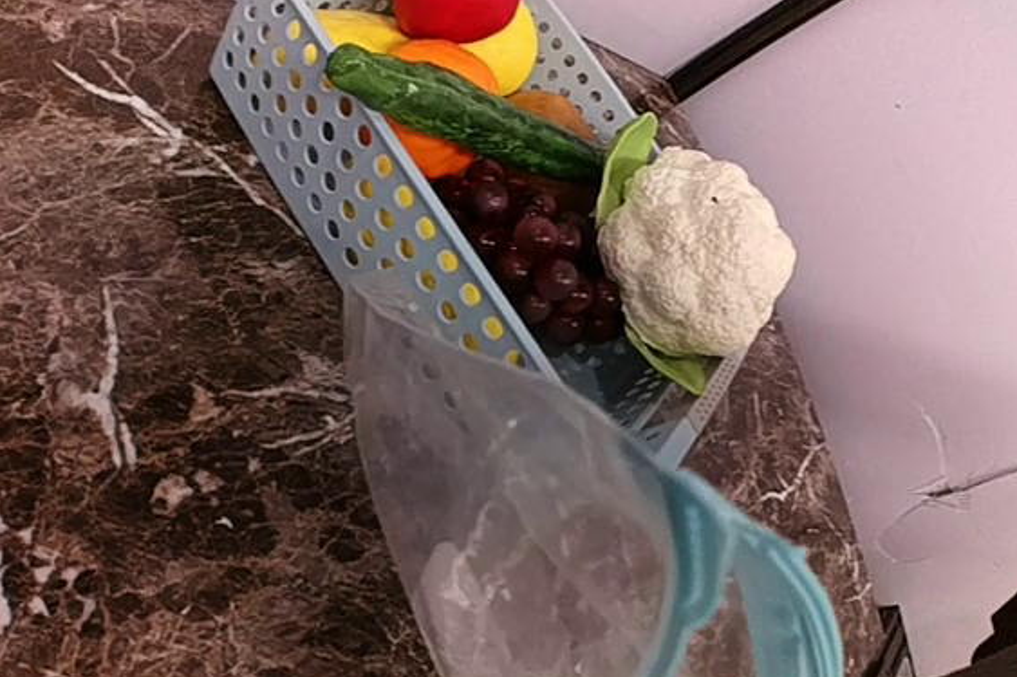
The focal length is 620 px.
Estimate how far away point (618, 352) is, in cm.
38.1
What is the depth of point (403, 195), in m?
0.21
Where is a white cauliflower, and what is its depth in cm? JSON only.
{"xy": [696, 250], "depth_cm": 28.5}
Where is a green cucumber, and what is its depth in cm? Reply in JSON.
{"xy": [427, 98], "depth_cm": 19.7}
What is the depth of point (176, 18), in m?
0.23
